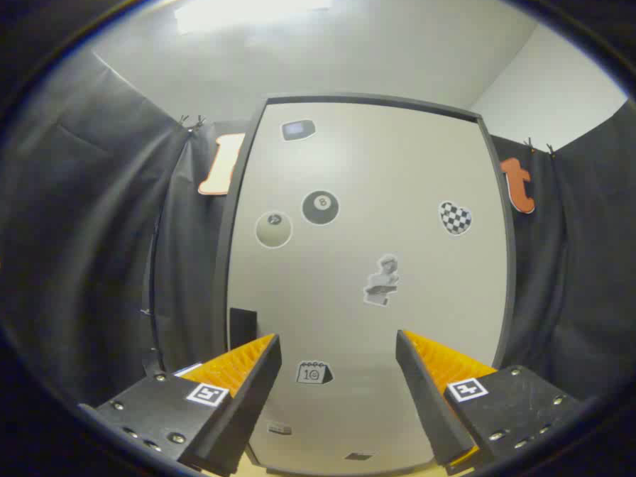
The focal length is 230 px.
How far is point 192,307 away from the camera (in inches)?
25.38

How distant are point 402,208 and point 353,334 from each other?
166 mm

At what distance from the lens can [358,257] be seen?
0.779ft

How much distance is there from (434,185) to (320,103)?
0.22 m

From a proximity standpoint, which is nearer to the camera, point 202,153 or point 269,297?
point 269,297

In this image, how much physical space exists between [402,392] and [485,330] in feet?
0.42

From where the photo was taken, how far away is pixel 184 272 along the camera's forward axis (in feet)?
2.21

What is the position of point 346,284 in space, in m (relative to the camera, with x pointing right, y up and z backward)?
(0.028, -0.054, -0.232)

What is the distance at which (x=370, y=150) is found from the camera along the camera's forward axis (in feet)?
0.88

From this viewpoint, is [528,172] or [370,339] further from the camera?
[528,172]

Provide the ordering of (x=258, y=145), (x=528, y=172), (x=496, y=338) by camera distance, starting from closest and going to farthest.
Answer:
(x=496, y=338) < (x=258, y=145) < (x=528, y=172)

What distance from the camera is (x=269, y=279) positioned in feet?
0.79

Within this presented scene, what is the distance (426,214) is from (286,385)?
0.908 ft

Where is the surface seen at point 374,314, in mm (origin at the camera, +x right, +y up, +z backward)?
(57, -89, -222)

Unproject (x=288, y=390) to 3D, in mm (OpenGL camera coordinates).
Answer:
(-39, -197, -212)

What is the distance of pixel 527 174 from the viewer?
1.930ft

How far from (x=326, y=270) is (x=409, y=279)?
8.9cm

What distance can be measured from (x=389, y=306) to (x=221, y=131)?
3.183ft

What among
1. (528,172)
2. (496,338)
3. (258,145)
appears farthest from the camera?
(528,172)

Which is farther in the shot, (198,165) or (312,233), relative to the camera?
(198,165)

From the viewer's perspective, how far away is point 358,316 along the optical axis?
0.733 feet

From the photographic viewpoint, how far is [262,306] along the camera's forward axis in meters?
0.23

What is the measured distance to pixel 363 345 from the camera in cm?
21.6
